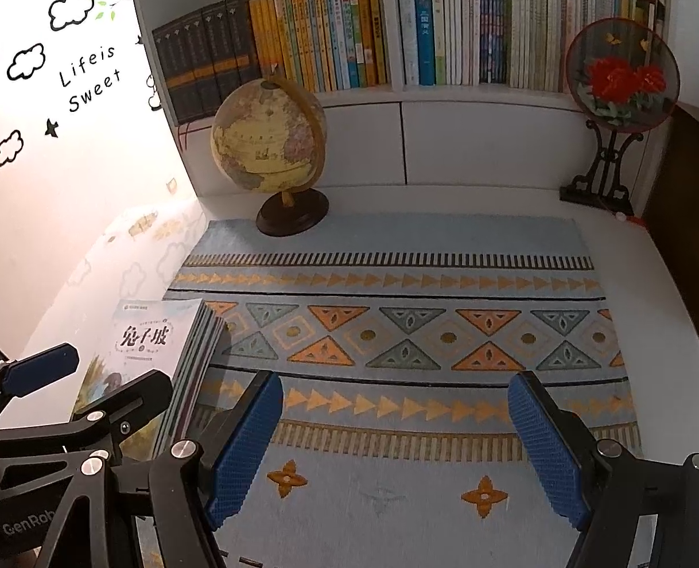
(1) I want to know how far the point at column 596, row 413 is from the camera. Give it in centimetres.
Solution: 29.9 cm.
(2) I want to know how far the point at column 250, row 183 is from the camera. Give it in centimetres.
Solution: 51.4 cm.
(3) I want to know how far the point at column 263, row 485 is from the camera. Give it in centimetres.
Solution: 32.4 cm.
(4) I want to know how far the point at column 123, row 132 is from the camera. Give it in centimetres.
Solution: 157.0 cm.
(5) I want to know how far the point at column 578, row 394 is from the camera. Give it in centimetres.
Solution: 32.2 cm.
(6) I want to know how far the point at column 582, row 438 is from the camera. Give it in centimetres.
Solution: 7.2 cm.
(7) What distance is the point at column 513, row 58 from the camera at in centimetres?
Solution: 47.5 cm.
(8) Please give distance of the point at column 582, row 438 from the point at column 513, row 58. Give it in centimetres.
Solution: 63.2 cm.
